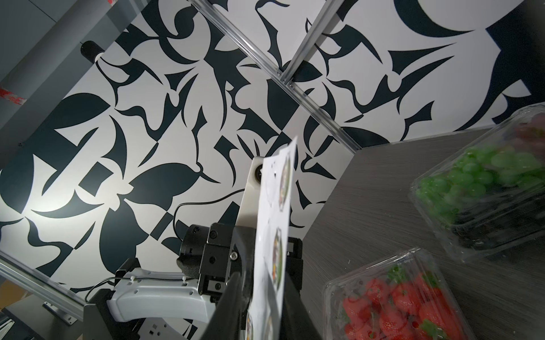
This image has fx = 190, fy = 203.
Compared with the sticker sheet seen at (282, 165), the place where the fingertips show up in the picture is lower.
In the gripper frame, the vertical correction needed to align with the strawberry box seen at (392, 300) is 0.212 m down.
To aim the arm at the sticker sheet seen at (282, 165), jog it 0.008 m right and 0.054 m up.
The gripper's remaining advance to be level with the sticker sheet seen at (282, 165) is 0.010 m.
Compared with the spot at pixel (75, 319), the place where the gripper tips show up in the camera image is higher.
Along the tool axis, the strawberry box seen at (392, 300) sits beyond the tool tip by 0.120 m.
